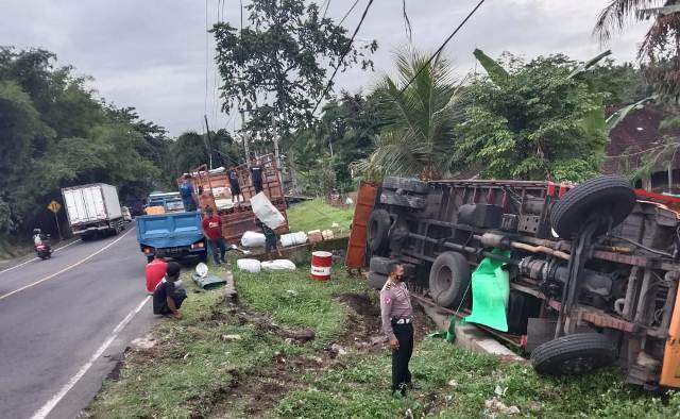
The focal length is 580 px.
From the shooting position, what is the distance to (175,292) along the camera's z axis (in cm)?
945

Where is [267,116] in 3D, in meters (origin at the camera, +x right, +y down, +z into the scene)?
(-3.71, -4.74, 29.41)

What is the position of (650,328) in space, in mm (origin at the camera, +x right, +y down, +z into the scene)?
(3147, 1200, 5836)

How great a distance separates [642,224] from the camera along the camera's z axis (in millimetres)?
6598

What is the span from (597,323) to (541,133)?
21.8 ft

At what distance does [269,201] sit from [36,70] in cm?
2800

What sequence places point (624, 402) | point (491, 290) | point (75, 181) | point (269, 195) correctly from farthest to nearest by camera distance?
1. point (75, 181)
2. point (269, 195)
3. point (491, 290)
4. point (624, 402)

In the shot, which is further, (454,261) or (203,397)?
(454,261)

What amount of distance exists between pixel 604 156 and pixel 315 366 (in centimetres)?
1020

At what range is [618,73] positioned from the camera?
3756 centimetres

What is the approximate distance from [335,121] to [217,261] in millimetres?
24423

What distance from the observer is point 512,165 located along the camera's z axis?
43.3 ft

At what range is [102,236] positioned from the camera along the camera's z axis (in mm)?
32938

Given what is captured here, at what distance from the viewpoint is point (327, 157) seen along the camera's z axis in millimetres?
36531

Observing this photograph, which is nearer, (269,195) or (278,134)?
(269,195)

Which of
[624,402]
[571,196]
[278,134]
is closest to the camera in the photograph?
[624,402]

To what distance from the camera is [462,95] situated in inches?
539

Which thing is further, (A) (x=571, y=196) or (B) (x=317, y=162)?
(B) (x=317, y=162)

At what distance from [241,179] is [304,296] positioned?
9306mm

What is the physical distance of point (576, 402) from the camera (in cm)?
569

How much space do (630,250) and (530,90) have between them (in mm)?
7044

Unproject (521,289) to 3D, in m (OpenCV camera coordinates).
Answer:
(2.51, 1.11, 7.97)

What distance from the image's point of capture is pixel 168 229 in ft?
49.6
